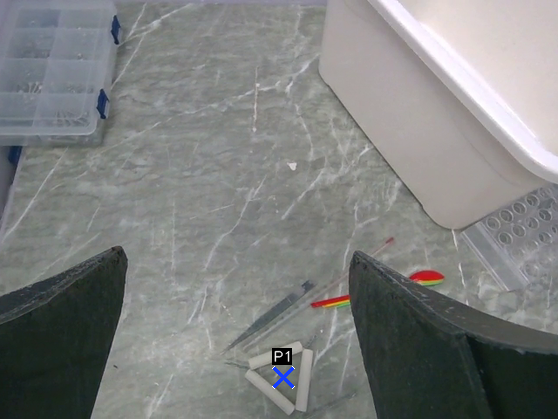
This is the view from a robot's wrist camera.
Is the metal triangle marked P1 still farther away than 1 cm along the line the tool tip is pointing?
yes
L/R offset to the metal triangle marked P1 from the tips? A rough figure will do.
right by 4 cm
